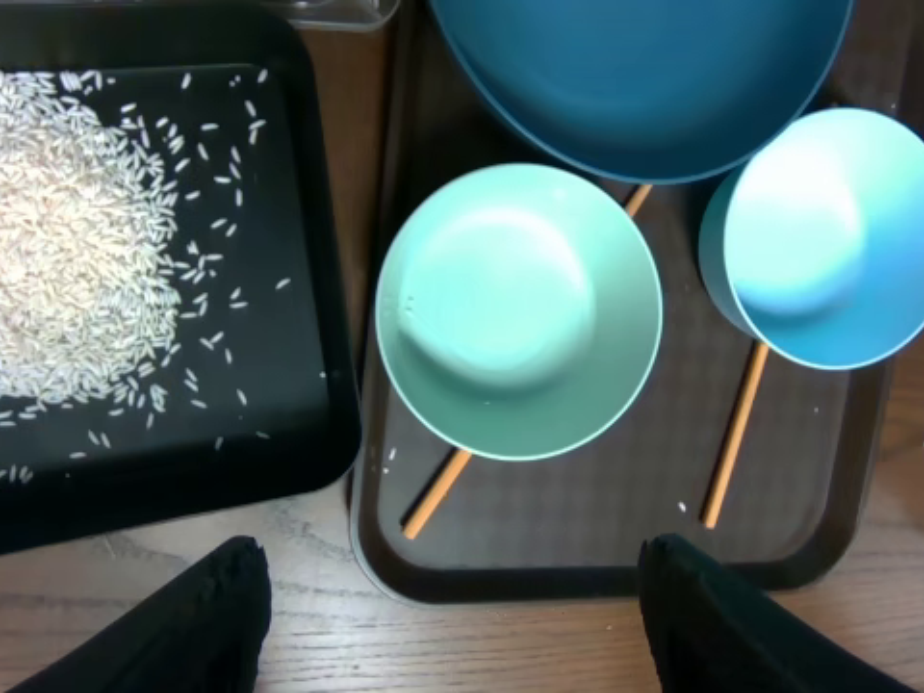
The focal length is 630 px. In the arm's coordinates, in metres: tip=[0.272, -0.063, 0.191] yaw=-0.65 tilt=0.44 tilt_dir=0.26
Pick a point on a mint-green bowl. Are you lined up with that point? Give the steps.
Mint-green bowl: at (518, 295)
Where the gripper would land: (327, 374)
Gap right in the picture ~ 0.090 m
Gap up in the picture ~ 0.036 m
Picture right, in the arm's axes = (cos(yaw), sin(yaw)) = (cos(-0.65), sin(-0.65)) = (0.796, -0.605)
Picture up, in the arm's axes = (-sin(yaw), cos(yaw)) = (0.605, 0.796)
Move = gap right * picture right + gap up * picture up = 0.090 * (0.796, -0.605) + 0.036 * (0.605, 0.796) = (0.093, -0.026) m
Target = tip + move = (0.272, -0.063) + (0.093, -0.026) = (0.365, -0.089) m
Length of the move = sqrt(0.093**2 + (-0.026)**2) = 0.097 m
Lined up (within 0.02 m)? 0.097 >= 0.02, so no
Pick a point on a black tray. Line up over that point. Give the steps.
Black tray: at (156, 480)
Where the gripper would land: (327, 374)
Gap right in the picture ~ -0.073 m
Gap up in the picture ~ -0.045 m
Picture right, in the arm's axes = (cos(yaw), sin(yaw)) = (cos(-0.65), sin(-0.65)) = (0.796, -0.605)
Picture up, in the arm's axes = (-sin(yaw), cos(yaw)) = (0.605, 0.796)
Move = gap right * picture right + gap up * picture up = -0.073 * (0.796, -0.605) + (-0.045) * (0.605, 0.796) = (-0.085, 0.008) m
Target = tip + move = (0.272, -0.063) + (-0.085, 0.008) = (0.187, -0.055) m
Length of the move = sqrt((-0.085)**2 + 0.008**2) = 0.085 m
Lined up before moving (within 0.02 m)? 0.085 >= 0.02, so no
